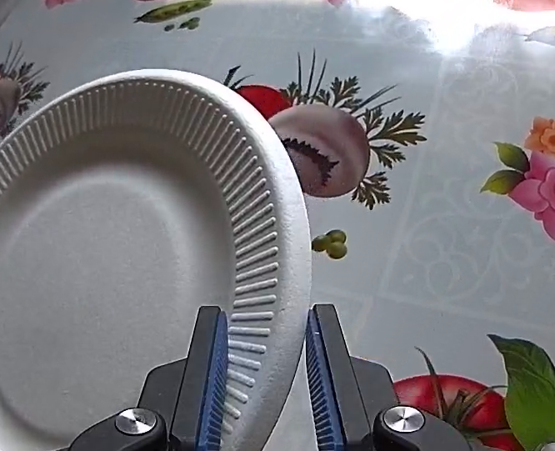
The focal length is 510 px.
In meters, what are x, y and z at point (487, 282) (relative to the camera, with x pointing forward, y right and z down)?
(0.172, 0.075, 0.021)

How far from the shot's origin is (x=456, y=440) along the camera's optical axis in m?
0.076

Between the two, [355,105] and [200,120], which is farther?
[355,105]

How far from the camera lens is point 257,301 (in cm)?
12.7

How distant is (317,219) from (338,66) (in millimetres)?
86

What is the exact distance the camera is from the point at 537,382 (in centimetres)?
15.0

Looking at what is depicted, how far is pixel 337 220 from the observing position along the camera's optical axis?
202 mm

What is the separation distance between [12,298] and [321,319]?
0.124 m

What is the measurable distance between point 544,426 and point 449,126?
0.127 meters

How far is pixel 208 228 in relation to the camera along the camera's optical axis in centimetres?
15.0

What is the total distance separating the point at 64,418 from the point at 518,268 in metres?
0.163

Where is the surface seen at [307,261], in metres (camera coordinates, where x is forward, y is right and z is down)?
(0.127, 0.008, 0.009)

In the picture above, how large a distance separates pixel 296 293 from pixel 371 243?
7.7cm

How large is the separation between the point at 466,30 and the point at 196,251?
17.8cm

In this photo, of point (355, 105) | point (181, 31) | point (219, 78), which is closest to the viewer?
point (355, 105)

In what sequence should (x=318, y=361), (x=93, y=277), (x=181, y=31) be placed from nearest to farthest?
1. (x=318, y=361)
2. (x=93, y=277)
3. (x=181, y=31)

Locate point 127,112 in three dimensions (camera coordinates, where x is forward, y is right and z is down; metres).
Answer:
(0.169, -0.052, -0.039)

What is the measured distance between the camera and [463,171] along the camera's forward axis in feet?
0.642

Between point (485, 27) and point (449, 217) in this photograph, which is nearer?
point (449, 217)

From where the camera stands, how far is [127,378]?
14.3 centimetres

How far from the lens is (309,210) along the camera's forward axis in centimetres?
20.8

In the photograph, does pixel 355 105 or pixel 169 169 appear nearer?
pixel 169 169

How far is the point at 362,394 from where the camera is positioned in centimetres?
9.0
